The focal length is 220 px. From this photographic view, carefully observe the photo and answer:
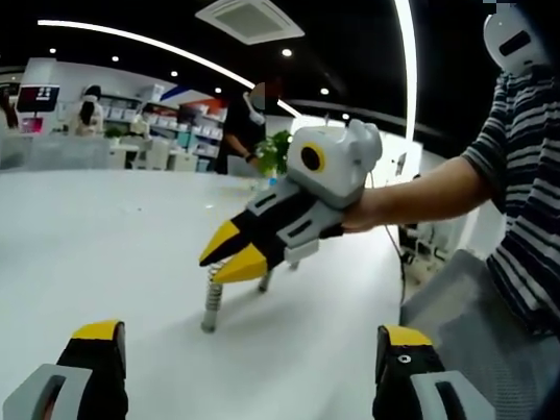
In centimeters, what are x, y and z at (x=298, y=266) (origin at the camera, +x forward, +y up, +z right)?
(42.4, -11.0, 3.8)

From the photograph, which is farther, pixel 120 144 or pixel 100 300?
pixel 120 144

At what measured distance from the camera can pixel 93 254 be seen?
0.784ft

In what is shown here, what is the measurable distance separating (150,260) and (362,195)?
306 millimetres

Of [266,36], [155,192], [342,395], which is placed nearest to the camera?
[342,395]

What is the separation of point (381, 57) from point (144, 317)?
12.200 ft

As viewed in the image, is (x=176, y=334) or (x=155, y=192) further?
(x=155, y=192)

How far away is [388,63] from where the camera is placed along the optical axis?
251.9 cm

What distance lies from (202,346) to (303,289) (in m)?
0.204

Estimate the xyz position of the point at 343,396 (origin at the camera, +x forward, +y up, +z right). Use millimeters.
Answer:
(153, -179, 69)

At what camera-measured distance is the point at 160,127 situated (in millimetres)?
4161

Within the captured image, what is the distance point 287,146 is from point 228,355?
2.877 ft

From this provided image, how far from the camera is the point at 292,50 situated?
3055 millimetres

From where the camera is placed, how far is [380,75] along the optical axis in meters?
2.976

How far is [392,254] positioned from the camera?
697mm

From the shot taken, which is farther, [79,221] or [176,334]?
[79,221]

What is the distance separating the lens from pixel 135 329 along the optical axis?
160 mm

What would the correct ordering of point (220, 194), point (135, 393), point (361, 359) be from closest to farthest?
point (135, 393), point (361, 359), point (220, 194)

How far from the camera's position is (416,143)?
4409 millimetres

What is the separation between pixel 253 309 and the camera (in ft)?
0.859

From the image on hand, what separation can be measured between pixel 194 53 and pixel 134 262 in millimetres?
4771

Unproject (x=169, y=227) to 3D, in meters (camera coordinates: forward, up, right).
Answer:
(0.425, -0.036, -0.233)

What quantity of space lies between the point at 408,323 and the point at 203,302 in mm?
366
